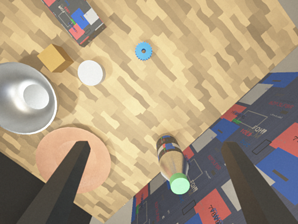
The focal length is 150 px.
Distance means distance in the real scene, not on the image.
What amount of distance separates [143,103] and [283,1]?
1573mm

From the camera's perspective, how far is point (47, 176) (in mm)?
389

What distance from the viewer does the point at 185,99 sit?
0.369 metres

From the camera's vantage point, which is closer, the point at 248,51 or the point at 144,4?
the point at 144,4

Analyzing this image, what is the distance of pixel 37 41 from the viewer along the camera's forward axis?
1.081ft

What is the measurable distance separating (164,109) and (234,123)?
27.7cm

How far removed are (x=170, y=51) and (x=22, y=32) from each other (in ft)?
1.056

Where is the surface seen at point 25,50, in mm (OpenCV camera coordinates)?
(-273, -134, 333)

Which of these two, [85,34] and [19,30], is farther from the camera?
[19,30]

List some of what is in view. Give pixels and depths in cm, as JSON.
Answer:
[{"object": "plate", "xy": [60, 147], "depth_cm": 38.4}, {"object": "bowl", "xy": [26, 99], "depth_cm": 35.3}, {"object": "cap", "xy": [91, 73], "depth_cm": 32.1}, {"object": "box", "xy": [77, 19], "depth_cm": 29.6}, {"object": "cube", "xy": [55, 58], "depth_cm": 30.2}, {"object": "bottle", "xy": [172, 163], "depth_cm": 26.8}]

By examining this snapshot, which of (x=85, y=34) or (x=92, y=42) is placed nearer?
(x=85, y=34)

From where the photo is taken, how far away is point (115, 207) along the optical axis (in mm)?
437

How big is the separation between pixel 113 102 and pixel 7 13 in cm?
28.2

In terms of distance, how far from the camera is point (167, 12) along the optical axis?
1.063 feet

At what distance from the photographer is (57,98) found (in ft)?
1.030

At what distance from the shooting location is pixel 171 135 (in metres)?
0.382

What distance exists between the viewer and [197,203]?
39.1 cm

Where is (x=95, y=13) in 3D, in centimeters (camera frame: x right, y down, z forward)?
(-10.5, -19.2, 29.5)
